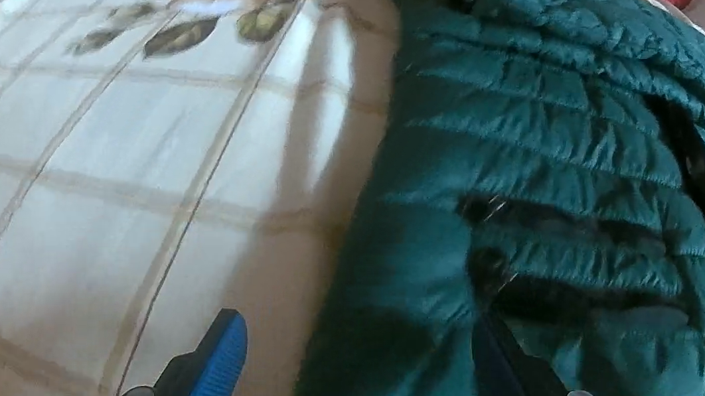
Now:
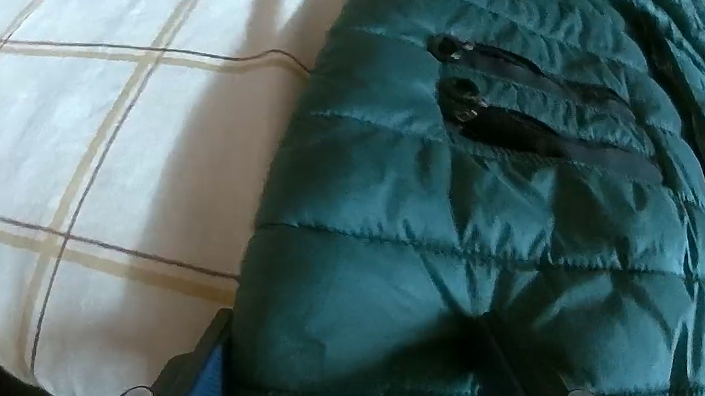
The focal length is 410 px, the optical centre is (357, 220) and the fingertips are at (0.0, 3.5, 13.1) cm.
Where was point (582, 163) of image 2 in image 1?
[606, 328]
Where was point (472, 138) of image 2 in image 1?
[498, 316]
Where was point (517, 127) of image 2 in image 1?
[544, 296]
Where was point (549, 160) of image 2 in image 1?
[574, 331]
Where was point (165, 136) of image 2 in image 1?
[203, 305]
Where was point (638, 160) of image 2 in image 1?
[664, 310]
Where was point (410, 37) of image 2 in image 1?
[441, 200]
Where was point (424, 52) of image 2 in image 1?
[454, 217]
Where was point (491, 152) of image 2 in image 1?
[517, 328]
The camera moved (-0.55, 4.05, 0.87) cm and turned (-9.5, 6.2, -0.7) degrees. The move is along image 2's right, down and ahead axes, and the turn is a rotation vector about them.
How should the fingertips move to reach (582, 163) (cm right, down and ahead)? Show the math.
Match in image 1: (606, 328)
Lens distortion: too large to triangulate
Estimated depth ≈ 13.9 cm
Right of the camera ≈ 8.6 cm
Down from the camera ≈ -2.2 cm
Offset = (right, down, depth) - fingertips = (8.6, -2.2, 13.9) - (0.0, 3.5, 13.1) = (8.6, -5.7, 0.8) cm
Between the fingers? no
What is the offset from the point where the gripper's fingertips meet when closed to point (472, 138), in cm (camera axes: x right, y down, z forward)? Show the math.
Match in image 1: (498, 316)
Lens distortion: too large to triangulate
Estimated depth ≈ 13.8 cm
Right of the camera ≈ 4.0 cm
Down from the camera ≈ -2.9 cm
Offset = (right, down, depth) - fingertips = (4.0, -2.9, 13.8) - (0.0, 3.5, 13.1) = (4.0, -6.4, 0.7) cm
Between the fingers? no
